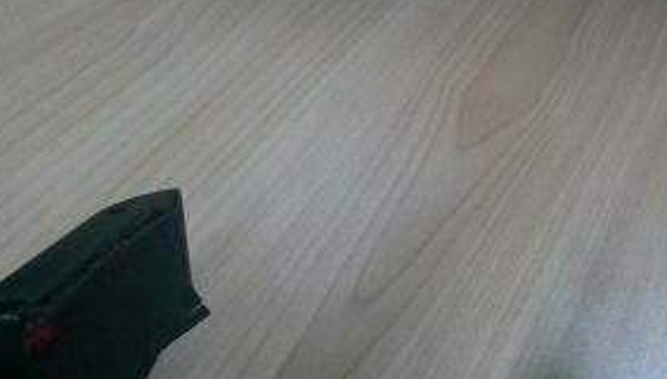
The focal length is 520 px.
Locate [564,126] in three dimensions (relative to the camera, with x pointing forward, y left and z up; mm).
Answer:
(157, -74, 20)

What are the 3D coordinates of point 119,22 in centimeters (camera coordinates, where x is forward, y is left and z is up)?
(20.4, 8.0, 6.3)

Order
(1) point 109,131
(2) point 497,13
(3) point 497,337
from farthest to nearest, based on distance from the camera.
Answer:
(2) point 497,13 > (1) point 109,131 > (3) point 497,337

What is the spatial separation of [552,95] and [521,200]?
0.150 feet

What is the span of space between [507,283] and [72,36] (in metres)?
0.177

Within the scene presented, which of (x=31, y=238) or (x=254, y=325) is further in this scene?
(x=31, y=238)

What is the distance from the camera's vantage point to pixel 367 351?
12.0cm

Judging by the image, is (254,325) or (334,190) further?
(334,190)

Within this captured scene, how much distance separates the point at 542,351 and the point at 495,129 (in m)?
0.071

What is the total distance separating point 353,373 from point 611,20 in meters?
0.163

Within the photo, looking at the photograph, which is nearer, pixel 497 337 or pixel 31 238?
pixel 497 337

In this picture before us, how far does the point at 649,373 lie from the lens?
11.1 centimetres

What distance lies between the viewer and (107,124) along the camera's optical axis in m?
0.171

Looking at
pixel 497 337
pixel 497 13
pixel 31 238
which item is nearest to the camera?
pixel 497 337

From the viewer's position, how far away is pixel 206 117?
17.0 centimetres

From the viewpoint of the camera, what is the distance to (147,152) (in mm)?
163

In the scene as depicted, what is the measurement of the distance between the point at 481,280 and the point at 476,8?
0.383 feet

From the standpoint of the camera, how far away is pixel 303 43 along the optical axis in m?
0.189

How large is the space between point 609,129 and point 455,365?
3.67 inches

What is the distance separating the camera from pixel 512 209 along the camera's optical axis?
0.140m

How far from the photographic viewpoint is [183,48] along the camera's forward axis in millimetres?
192

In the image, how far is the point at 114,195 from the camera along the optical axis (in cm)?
15.4

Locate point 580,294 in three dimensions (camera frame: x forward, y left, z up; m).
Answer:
(0.124, -0.063, -0.027)
